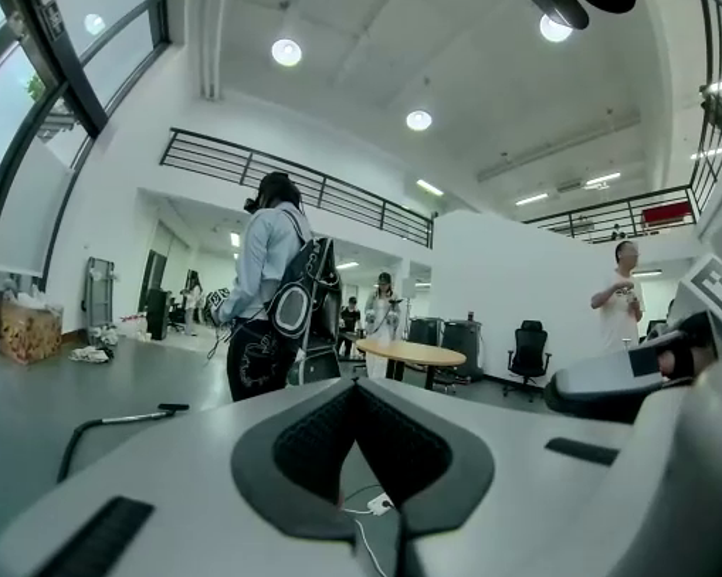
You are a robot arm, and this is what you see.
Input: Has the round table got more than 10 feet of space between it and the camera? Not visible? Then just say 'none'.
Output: no
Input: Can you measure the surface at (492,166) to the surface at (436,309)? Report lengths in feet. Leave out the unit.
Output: 14.7
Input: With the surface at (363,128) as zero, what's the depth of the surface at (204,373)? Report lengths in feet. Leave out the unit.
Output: -5.9
